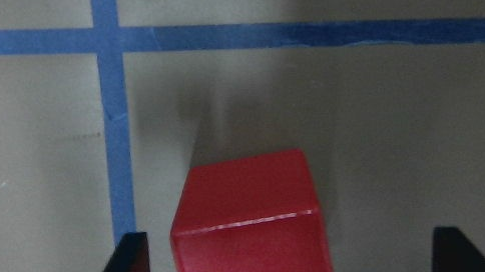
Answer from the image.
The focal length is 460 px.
[INFO] sideways move to the red block at (247, 234): Left 0.014m.
[INFO] hand-cam up/down offset from the gripper's centerline to the red block at (247, 234): Up 0.012m.
